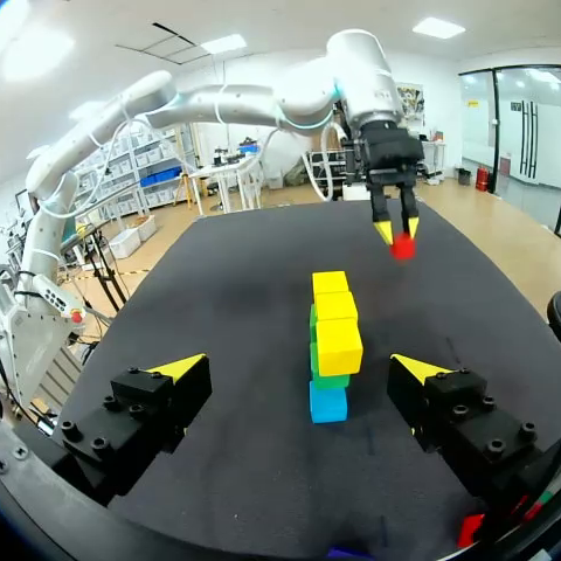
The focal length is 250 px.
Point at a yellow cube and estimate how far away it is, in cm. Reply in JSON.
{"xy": [338, 336], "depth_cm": 16.6}
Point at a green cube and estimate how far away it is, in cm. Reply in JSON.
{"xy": [321, 382], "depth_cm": 18.6}
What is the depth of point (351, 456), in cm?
16.0
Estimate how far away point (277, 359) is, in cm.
25.7
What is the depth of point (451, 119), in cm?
346.2
